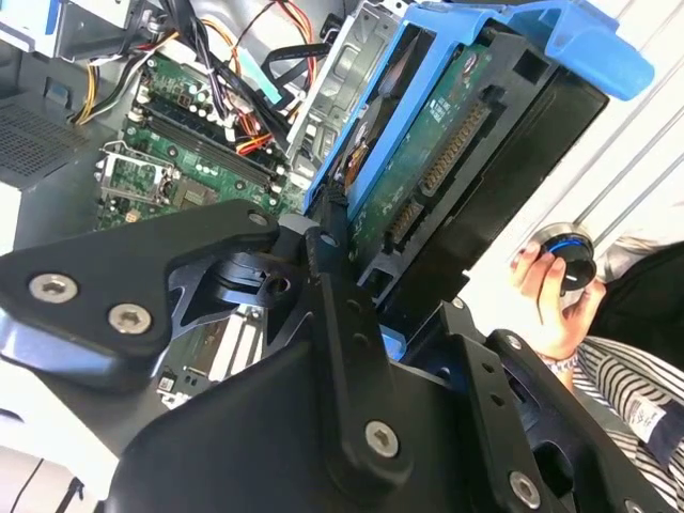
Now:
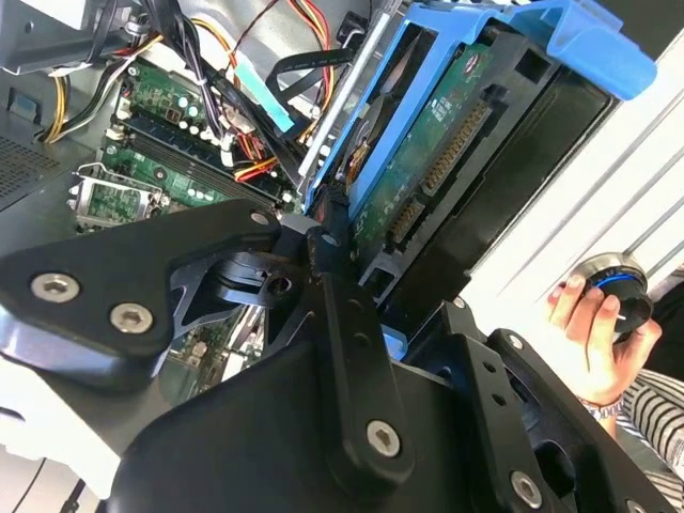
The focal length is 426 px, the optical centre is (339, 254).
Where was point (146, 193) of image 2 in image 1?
[161, 168]
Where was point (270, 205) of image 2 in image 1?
[266, 179]
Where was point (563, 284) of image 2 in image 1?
[522, 251]
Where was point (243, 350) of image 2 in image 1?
[242, 311]
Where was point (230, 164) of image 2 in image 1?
[232, 139]
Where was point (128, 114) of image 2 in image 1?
[147, 99]
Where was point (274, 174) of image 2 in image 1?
[269, 151]
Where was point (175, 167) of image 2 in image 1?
[186, 145]
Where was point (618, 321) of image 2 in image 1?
[566, 280]
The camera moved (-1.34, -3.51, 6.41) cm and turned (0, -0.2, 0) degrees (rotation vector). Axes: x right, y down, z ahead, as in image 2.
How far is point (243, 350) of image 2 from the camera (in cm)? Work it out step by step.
Match in image 1: (242, 311)
Lens distortion: small
With the camera's turn undone = (242, 311) rotated by (0, 0.2, 0) degrees = (244, 311)
Shift in y = 311 − 350 = -39 px
Pixels from centre = 311 − 254 = 57 px
Depth = (focal length × move down − pixels from centre × move ahead) / shift = (426 × (-3.51) − 57 × 6.41) / (-39) = (-1495.26 − 365.37) / (-39) = -1860.63 / (-39) = 47.7 cm
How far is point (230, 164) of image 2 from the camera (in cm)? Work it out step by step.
Match in image 1: (232, 139)
Lens distortion: small
With the camera's turn undone = (232, 139) rotated by (0, 0.2, 0) degrees = (234, 139)
Shift in y = 139 − 164 = -25 px
Pixels from centre = 139 − 254 = -115 px
Depth = (focal length × move down − pixels from centre × move ahead) / shift = (426 × (-3.51) − (-115) × 6.41) / (-25) = (-1495.26 − (-737.15)) / (-25) = -758.11 / (-25) = 30.3 cm
